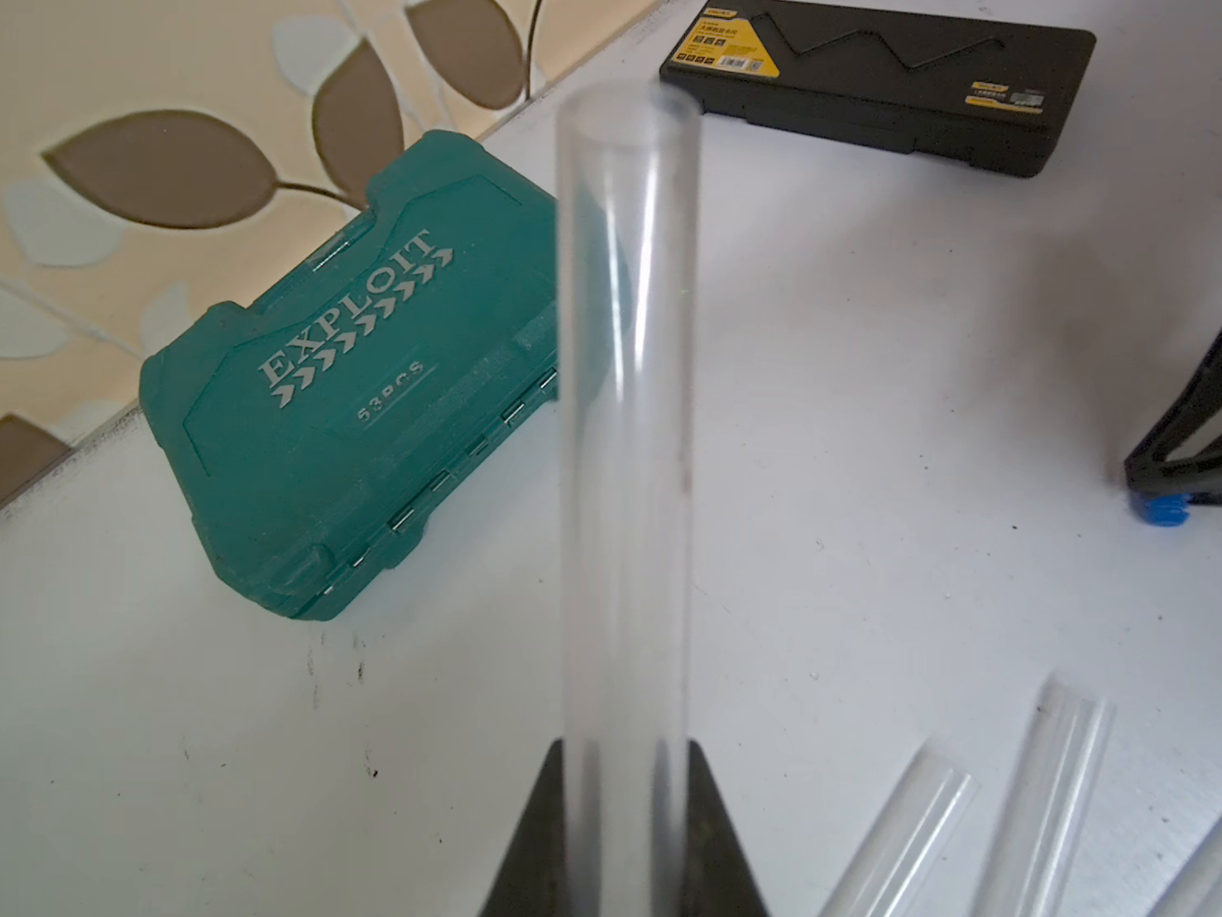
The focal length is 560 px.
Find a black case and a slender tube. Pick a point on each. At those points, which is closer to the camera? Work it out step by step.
Black case: pixel (906, 82), depth ≈ 32.6 cm
Slender tube: pixel (906, 837), depth ≈ 20.1 cm
Comparison: 20.1 < 32.6
Closer: slender tube
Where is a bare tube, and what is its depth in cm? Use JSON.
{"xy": [1044, 813], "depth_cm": 19.6}
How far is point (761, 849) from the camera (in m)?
0.208
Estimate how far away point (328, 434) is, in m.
0.265
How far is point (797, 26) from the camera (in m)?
0.368
